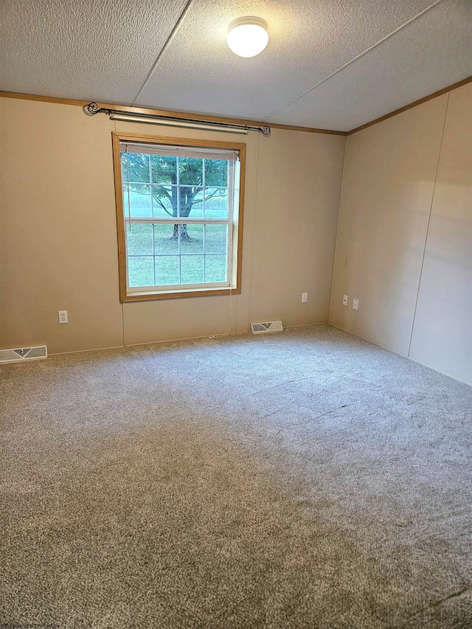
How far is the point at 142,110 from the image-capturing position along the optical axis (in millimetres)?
3143

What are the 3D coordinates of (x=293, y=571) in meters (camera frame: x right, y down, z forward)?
(0.22, 0.96, 1.33)

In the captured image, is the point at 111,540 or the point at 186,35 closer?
the point at 111,540

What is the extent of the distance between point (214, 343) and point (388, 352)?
1750 mm

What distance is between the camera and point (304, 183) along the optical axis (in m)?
3.91

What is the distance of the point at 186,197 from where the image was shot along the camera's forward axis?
360 cm

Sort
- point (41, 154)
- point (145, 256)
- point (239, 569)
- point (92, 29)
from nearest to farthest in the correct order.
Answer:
point (239, 569) → point (92, 29) → point (41, 154) → point (145, 256)

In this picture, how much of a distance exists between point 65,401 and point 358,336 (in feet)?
9.86

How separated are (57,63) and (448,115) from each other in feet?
9.39

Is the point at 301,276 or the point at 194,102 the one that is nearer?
the point at 194,102

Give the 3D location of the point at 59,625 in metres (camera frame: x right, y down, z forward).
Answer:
(-0.56, 0.99, 1.13)

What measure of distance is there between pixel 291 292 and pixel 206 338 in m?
1.16

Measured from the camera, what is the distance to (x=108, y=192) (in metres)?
3.22

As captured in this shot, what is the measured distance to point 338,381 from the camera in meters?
2.91

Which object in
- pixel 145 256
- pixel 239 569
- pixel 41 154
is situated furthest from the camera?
pixel 145 256

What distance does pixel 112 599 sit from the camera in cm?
121

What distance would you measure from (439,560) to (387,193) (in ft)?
10.1

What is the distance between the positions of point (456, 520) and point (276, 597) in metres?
0.91

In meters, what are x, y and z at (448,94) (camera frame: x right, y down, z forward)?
(1.65, -1.72, 2.78)

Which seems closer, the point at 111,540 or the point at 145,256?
the point at 111,540

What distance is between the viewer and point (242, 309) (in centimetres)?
400

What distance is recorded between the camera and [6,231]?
9.75ft

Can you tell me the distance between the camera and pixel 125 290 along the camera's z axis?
3457 mm
